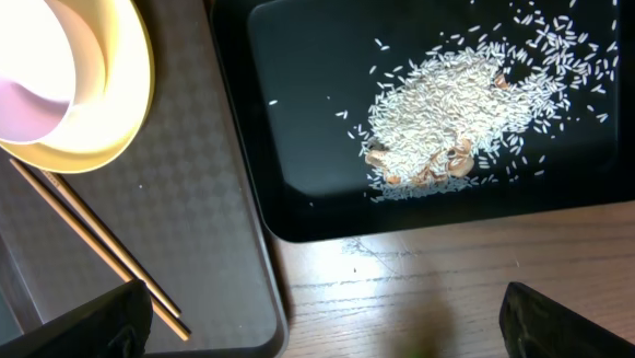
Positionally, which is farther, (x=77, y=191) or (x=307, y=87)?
(x=77, y=191)

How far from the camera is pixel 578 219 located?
0.271m

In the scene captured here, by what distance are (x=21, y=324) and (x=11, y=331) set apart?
0.012 meters

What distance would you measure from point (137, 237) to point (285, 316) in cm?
16.1

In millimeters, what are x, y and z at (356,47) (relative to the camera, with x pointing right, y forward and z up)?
(29, 258, 95)

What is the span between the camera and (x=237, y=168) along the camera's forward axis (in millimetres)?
301

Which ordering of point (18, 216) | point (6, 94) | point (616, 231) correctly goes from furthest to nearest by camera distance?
1. point (18, 216)
2. point (6, 94)
3. point (616, 231)

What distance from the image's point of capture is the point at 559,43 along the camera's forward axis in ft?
0.773

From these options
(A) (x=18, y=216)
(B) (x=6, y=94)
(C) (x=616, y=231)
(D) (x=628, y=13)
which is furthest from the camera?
(A) (x=18, y=216)

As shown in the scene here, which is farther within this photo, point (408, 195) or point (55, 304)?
point (55, 304)

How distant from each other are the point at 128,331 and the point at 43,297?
39.2 cm

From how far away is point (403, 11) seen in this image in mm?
246

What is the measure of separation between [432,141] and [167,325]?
0.315m

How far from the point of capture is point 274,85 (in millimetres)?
276

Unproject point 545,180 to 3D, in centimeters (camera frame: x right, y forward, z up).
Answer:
(17.2, 26.2, -0.1)

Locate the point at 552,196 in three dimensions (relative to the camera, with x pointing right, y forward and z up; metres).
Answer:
(0.170, 0.252, -0.013)

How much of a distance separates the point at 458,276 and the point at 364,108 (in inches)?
6.44

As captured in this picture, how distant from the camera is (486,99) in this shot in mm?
251

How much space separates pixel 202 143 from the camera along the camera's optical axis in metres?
0.300

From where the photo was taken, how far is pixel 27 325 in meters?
0.384

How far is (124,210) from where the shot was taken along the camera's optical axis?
1.090ft

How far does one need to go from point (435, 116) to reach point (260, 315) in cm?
24.2

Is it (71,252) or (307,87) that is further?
(71,252)
